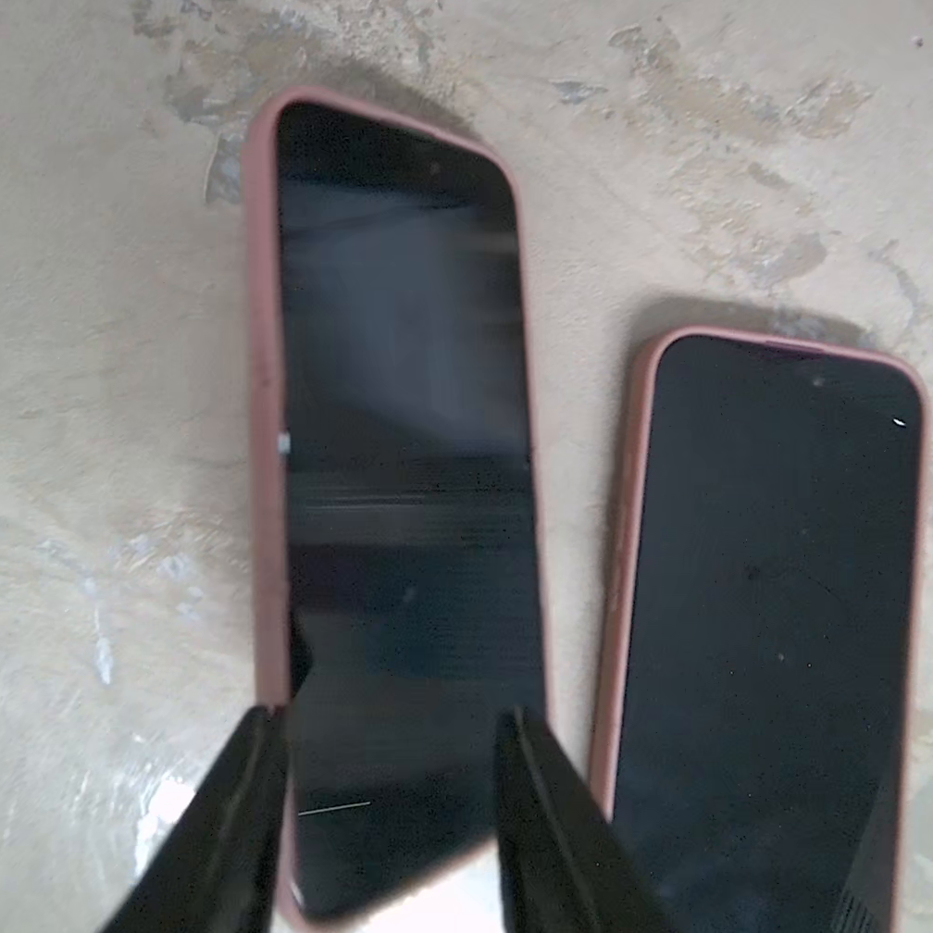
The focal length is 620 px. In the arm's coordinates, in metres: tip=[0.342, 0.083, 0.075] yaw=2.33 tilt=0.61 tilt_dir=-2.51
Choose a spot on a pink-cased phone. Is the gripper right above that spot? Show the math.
Pink-cased phone: at (631, 477)
Going straight down, the gripper lands at: (385, 671)
Gap right in the image: about 0.060 m
Gap up in the image: about 0.037 m
Image right, in the arm's axes = (cos(yaw), sin(yaw)) = (cos(2.33), sin(2.33)) = (-0.688, 0.725)
Image up, in the arm's axes = (-sin(yaw), cos(yaw)) = (-0.725, -0.688)
Move = gap right * image right + gap up * image up = 0.060 * (-0.688, 0.725) + 0.037 * (-0.725, -0.688) = (-0.068, 0.018) m
New position = tip + move = (0.342, 0.083) + (-0.068, 0.018) = (0.274, 0.101) m
Length of the move = sqrt((-0.068)^2 + 0.018^2) = 0.070 m
Lined up (within 0.02 m)? 0.070 >= 0.02, so no
